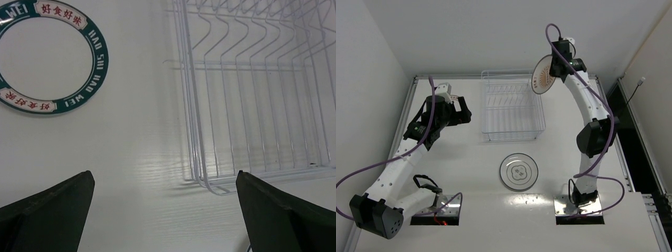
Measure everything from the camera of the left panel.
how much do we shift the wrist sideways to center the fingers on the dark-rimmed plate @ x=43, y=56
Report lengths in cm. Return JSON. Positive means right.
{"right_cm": -18.7}
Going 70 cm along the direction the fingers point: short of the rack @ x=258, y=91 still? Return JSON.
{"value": false}
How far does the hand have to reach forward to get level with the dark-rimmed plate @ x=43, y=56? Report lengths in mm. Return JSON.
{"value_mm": 253}
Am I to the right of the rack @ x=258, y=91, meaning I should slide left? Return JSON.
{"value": false}
